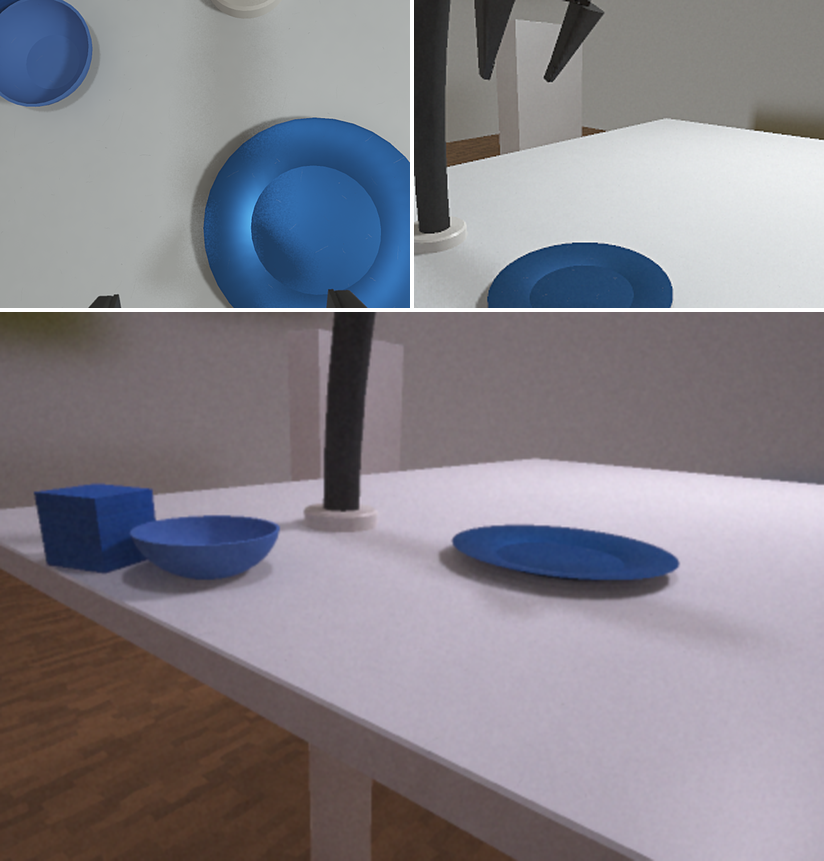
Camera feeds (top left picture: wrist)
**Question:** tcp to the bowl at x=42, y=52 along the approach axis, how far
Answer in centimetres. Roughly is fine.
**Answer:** 33

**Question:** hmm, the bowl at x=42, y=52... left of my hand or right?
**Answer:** left

